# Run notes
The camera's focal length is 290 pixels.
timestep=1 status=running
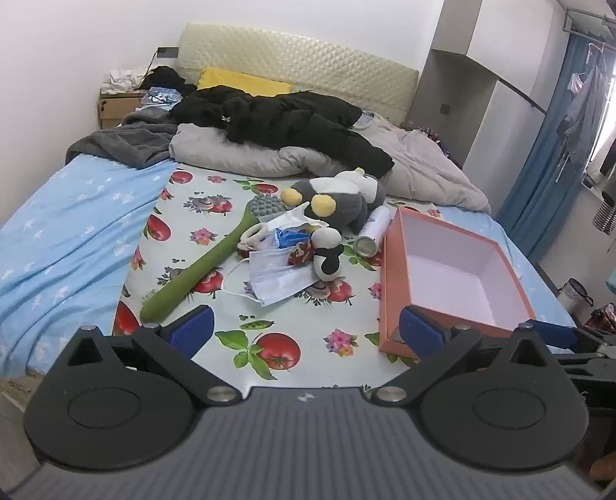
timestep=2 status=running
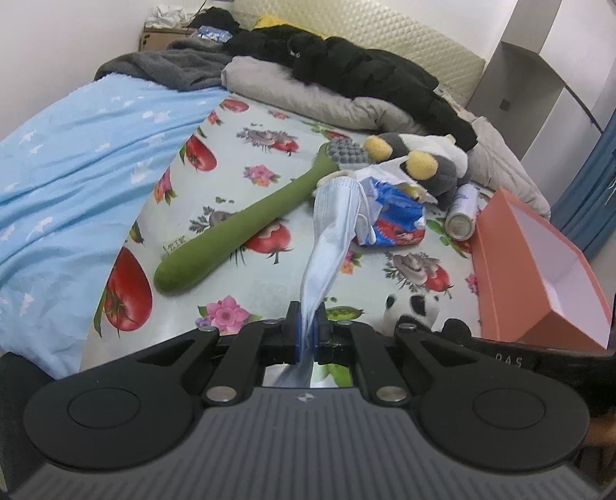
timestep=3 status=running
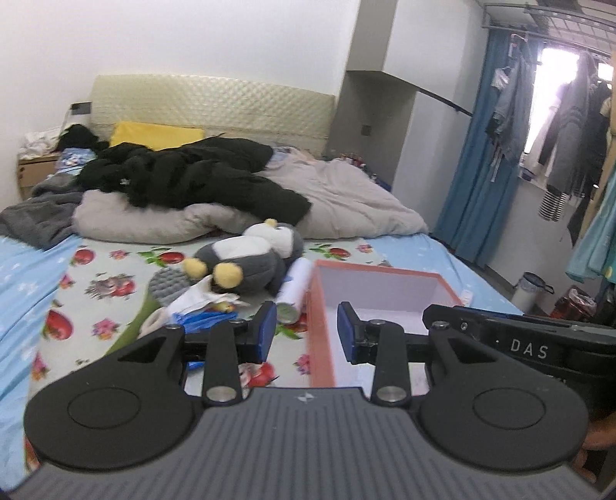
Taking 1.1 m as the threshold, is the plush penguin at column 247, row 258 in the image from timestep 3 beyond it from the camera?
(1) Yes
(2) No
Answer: (2) No
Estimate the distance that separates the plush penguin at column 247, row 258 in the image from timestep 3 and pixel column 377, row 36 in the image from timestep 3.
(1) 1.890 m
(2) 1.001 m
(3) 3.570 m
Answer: (1) 1.890 m
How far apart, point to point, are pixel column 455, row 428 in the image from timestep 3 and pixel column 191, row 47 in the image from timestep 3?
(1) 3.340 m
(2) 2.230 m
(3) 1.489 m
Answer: (2) 2.230 m
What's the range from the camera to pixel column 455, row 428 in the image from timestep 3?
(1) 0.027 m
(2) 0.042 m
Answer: (2) 0.042 m
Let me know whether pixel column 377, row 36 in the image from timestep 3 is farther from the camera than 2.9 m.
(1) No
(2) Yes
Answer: (1) No
